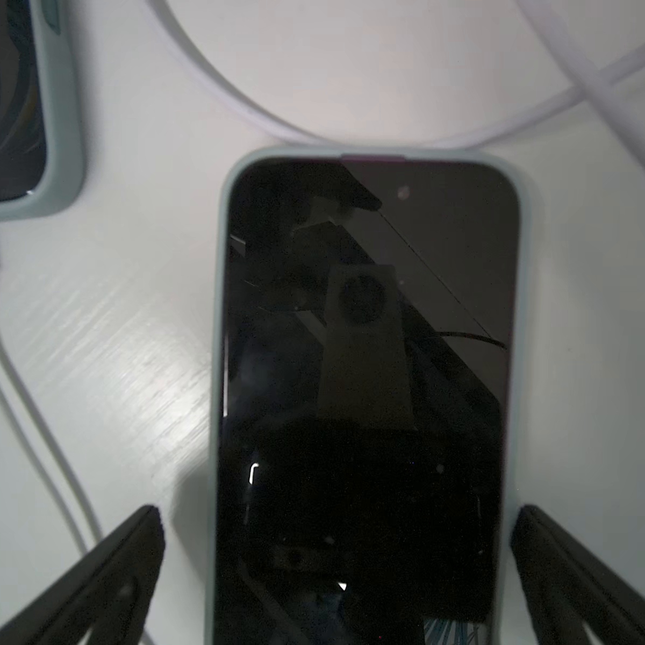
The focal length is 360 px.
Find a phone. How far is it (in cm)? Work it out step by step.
Location: (367, 280)
Edge pixels: (213, 393), (507, 406)
Apparent size = sqrt((507 - 213)**2 + (406 - 393)**2) = 294 px
Physical size ~ 7.3 cm
Depth = focal length * physical size / apparent size = 360 * 7.3 / 294 = 8.9 cm
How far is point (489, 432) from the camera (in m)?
0.09
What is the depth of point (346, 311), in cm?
8.9
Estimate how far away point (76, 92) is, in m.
0.10
